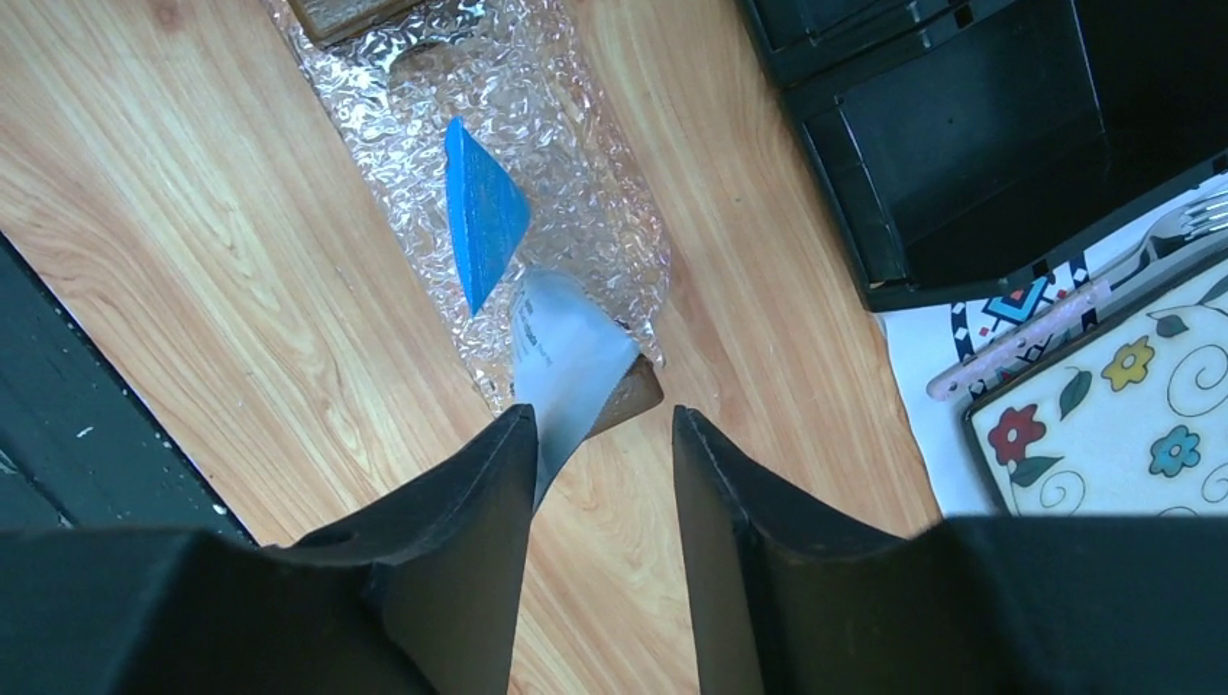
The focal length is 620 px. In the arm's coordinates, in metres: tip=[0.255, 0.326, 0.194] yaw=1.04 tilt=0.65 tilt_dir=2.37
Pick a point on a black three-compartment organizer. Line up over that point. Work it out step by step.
Black three-compartment organizer: at (1004, 122)
Going straight down, the gripper lands at: (582, 419)
Gap right in the image: about 0.249 m
Gap up in the image: about 0.086 m
Image right, in the arm's axes = (cos(yaw), sin(yaw)) = (cos(1.04), sin(1.04)) = (0.506, 0.862)
Image up, in the arm's axes = (-sin(yaw), cos(yaw)) = (-0.862, 0.506)
Move = gap right * image right + gap up * image up = 0.249 * (0.506, 0.862) + 0.086 * (-0.862, 0.506) = (0.052, 0.258) m
Target = tip + move = (0.255, 0.326) + (0.052, 0.258) = (0.307, 0.584) m
Length of the move = sqrt(0.052^2 + 0.258^2) = 0.263 m
Lined up already (within 0.02 m)? 0.263 >= 0.02, so no
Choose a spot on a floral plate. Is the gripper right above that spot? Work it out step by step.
Floral plate: at (1098, 437)
Going straight down, the gripper lands at: (582, 419)
Gap right in the image: about 0.338 m
Gap up in the image: about -0.098 m
Image right, in the arm's axes = (cos(yaw), sin(yaw)) = (cos(1.04), sin(1.04)) = (0.506, 0.862)
Image up, in the arm's axes = (-sin(yaw), cos(yaw)) = (-0.862, 0.506)
Move = gap right * image right + gap up * image up = 0.338 * (0.506, 0.862) + (-0.098) * (-0.862, 0.506) = (0.256, 0.242) m
Target = tip + move = (0.255, 0.326) + (0.256, 0.242) = (0.511, 0.568) m
Length of the move = sqrt(0.256^2 + 0.242^2) = 0.352 m
Lined up (within 0.02 m)? 0.352 >= 0.02, so no
